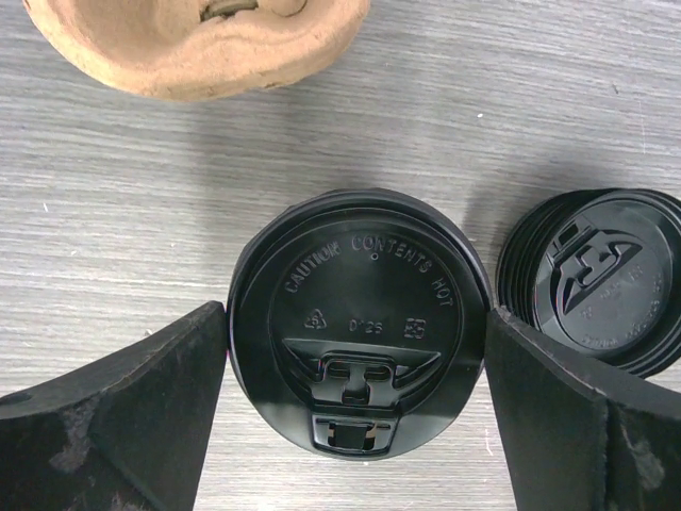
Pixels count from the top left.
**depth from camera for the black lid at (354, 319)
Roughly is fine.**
0.14 metres

